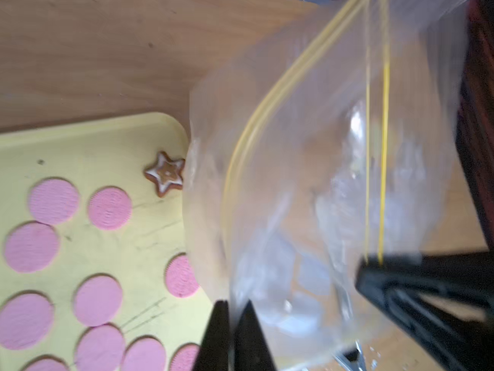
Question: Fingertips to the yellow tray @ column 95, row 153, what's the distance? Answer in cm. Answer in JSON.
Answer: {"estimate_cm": 25.3}

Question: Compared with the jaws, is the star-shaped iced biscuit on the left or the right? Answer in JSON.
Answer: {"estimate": "left"}

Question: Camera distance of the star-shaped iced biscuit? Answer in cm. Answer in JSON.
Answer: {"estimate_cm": 30.4}

